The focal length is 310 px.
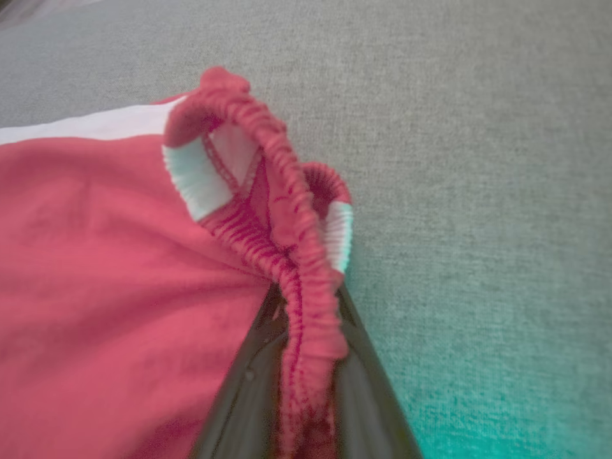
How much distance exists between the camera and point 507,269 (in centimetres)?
9.3

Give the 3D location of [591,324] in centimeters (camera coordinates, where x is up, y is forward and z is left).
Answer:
(-2.6, 8.2, -7.9)

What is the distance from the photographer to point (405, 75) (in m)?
0.138

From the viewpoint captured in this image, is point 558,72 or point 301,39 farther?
point 301,39

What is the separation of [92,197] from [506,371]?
0.498 feet

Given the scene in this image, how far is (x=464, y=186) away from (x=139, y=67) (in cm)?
18.6

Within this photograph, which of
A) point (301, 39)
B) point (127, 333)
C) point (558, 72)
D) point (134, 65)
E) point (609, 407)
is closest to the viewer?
point (609, 407)

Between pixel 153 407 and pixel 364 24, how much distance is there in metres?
0.186

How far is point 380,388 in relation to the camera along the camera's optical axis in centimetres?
6.0

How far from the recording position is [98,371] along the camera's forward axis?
0.092 metres

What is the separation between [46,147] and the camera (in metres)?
0.127

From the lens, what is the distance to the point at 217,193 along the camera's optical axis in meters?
0.090

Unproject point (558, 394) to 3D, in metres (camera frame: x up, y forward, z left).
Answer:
(-0.043, 0.077, -0.066)

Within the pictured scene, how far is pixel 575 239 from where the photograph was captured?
0.306 feet

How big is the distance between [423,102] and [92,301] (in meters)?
0.141

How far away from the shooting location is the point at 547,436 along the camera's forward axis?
0.073 m

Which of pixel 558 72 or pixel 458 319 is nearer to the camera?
pixel 458 319

